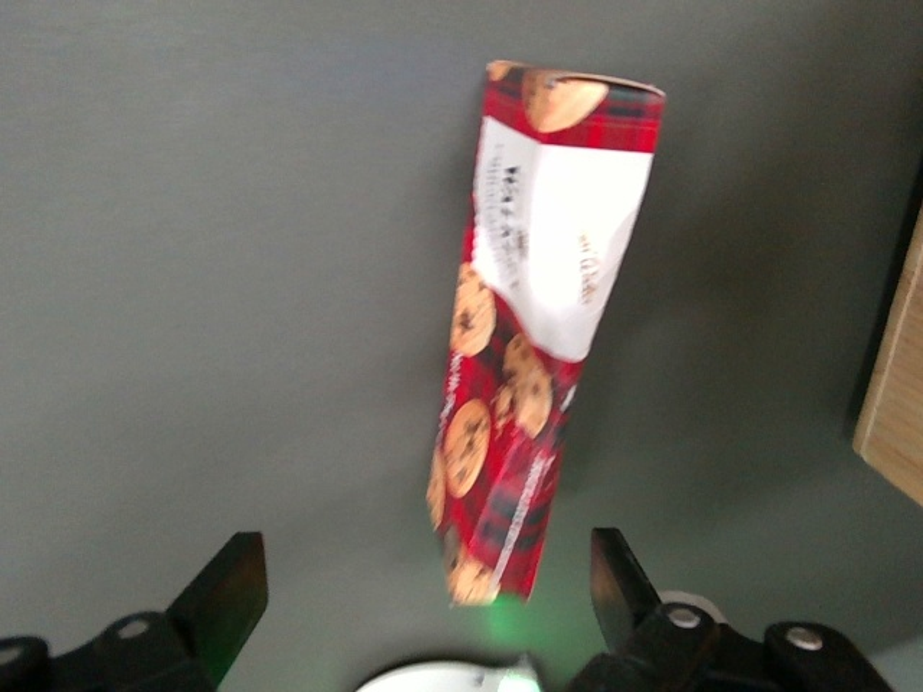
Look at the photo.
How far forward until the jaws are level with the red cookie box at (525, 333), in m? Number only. 0.068
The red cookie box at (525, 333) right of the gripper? yep
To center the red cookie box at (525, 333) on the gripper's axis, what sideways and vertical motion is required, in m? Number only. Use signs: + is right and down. 0.036, -0.050
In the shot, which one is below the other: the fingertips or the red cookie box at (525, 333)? the fingertips
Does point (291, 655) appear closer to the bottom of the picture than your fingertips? yep
